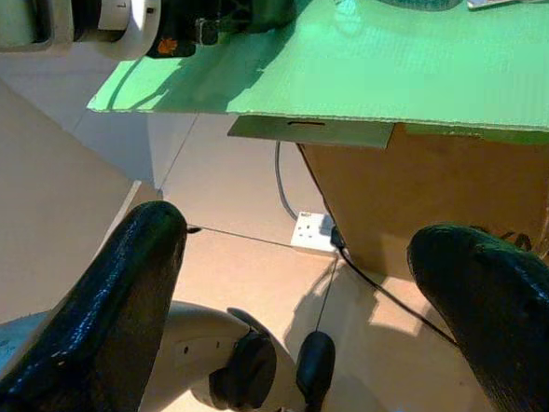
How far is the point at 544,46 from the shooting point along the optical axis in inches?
6.67

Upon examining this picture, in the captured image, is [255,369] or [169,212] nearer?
[169,212]

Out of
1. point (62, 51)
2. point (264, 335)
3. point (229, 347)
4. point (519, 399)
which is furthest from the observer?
point (264, 335)

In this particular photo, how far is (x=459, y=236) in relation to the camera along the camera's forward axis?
0.085 metres

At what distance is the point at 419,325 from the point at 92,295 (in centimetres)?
68.2

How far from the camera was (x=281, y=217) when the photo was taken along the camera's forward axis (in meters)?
0.833

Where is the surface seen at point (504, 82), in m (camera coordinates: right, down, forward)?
(0.103, -0.055, 0.167)

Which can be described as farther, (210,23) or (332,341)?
(332,341)

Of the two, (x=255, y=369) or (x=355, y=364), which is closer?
(x=255, y=369)

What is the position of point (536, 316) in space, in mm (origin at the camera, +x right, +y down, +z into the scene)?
(44, 19, 63)

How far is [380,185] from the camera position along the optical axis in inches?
15.80

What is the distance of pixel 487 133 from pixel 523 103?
0.018 m

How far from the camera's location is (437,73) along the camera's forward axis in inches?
7.20

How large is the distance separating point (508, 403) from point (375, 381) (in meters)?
0.649

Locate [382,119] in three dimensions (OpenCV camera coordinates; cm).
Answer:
(5.2, -4.2, 18.2)

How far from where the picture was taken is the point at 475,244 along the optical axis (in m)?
0.080

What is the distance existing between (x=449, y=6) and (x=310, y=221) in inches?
23.47

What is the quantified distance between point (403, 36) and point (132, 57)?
0.145 m

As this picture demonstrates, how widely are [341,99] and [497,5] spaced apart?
0.091 m

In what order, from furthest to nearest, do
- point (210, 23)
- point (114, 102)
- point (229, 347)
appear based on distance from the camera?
point (229, 347) > point (114, 102) > point (210, 23)

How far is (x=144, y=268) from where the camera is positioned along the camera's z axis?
0.073m

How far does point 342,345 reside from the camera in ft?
2.252

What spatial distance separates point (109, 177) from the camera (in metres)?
0.907
